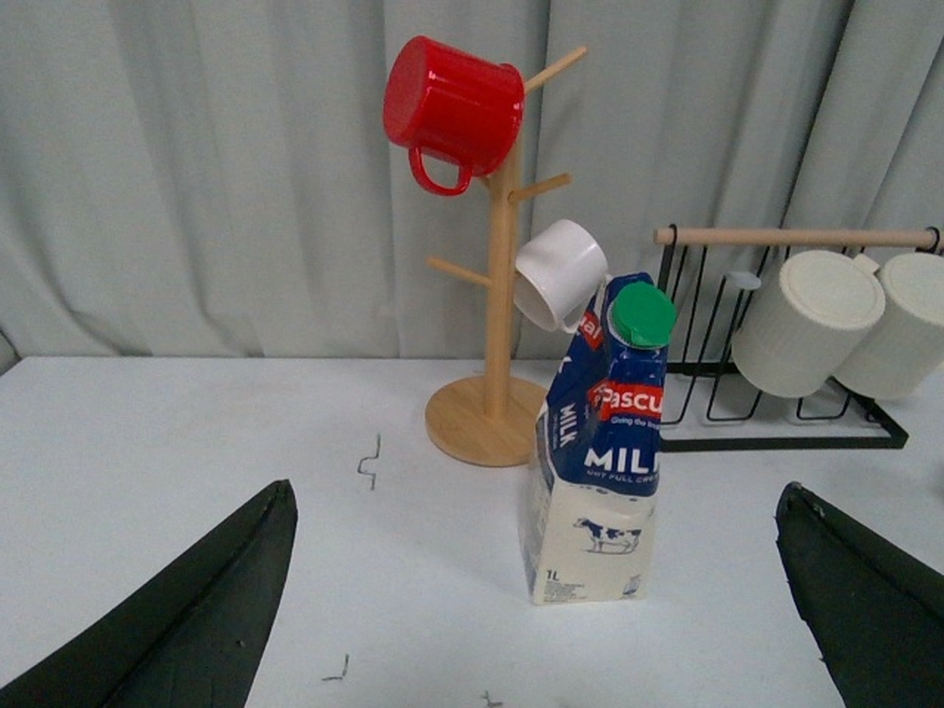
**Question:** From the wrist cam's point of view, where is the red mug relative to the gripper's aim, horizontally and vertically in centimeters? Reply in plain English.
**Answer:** 1.9 cm left and 2.8 cm up in the end effector's frame.

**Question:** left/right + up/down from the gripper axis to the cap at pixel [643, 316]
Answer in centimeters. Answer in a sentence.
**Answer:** The in-plane displacement from the gripper axis to the cap at pixel [643, 316] amounts to 7.4 cm right and 5.2 cm down.

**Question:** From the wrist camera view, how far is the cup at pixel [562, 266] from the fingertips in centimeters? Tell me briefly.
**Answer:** Estimated at 38.0 cm.

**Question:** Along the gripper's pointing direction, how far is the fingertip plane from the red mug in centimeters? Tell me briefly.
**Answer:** Around 30.2 cm to go.

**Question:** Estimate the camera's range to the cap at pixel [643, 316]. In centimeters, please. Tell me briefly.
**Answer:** Looks like 28.2 cm.

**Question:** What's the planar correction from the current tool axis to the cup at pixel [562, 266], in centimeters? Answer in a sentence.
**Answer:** Aligning the claw with the cup at pixel [562, 266] in the gripper frame takes 6.3 cm right and 9.6 cm down.

